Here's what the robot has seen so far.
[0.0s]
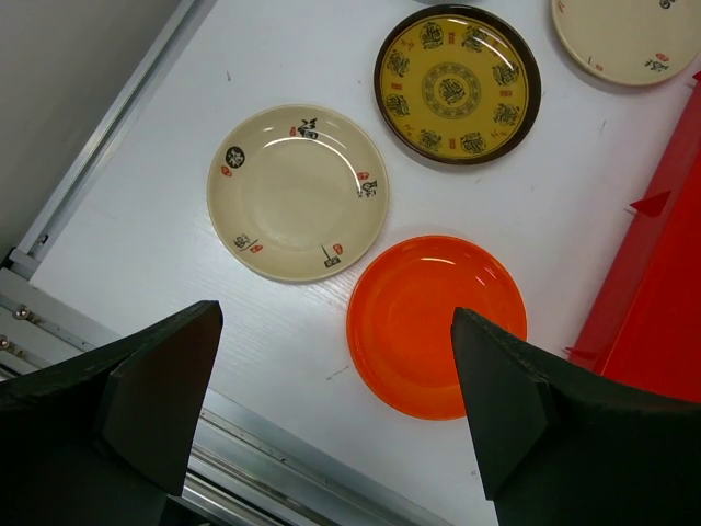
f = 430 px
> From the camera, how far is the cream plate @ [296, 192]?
around 371 millimetres
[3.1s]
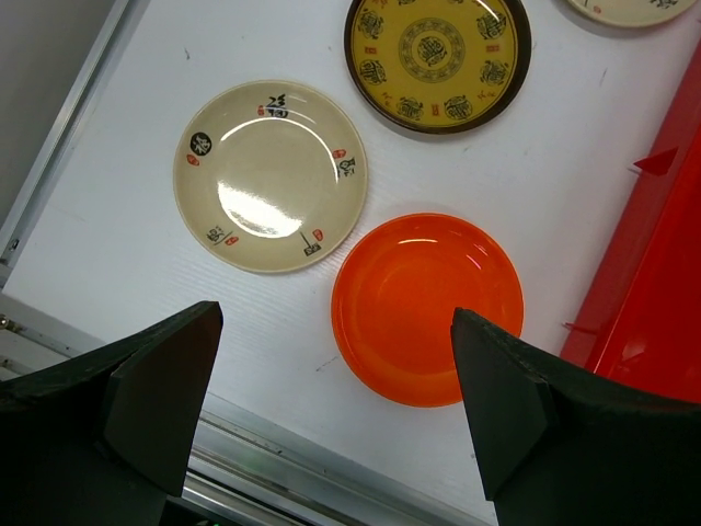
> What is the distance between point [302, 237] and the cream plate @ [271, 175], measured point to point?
around 56 millimetres
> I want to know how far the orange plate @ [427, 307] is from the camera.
around 345 millimetres
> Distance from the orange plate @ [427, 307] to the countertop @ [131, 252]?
around 243 millimetres
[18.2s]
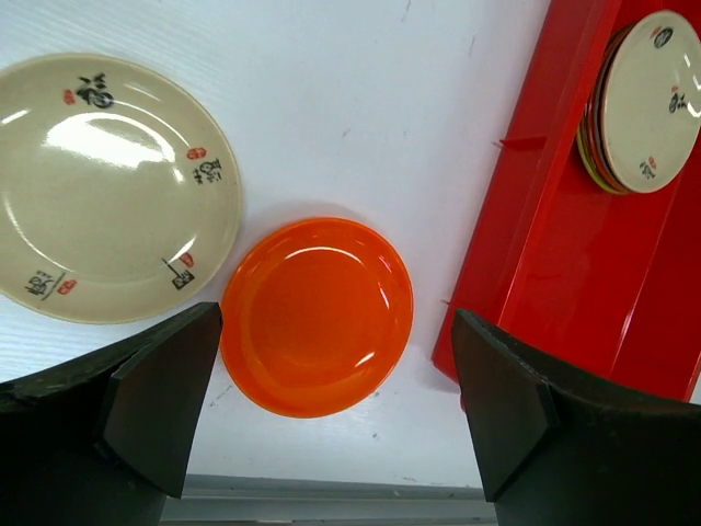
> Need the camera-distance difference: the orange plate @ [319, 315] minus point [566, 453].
around 253 millimetres
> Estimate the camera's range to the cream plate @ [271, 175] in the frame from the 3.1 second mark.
around 346 millimetres
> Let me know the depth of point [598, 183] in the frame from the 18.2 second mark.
around 404 millimetres
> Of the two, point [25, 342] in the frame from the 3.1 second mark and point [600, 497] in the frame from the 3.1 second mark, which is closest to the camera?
point [600, 497] in the frame from the 3.1 second mark
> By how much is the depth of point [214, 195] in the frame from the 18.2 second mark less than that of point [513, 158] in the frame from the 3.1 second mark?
82 millimetres
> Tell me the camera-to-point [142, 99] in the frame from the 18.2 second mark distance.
around 249 millimetres
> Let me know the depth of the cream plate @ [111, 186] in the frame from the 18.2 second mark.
around 254 millimetres
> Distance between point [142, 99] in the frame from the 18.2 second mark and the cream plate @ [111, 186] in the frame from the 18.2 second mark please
around 55 millimetres
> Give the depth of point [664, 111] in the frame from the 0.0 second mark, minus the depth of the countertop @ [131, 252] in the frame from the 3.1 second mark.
60 millimetres
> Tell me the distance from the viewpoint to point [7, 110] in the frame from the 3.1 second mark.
around 334 millimetres
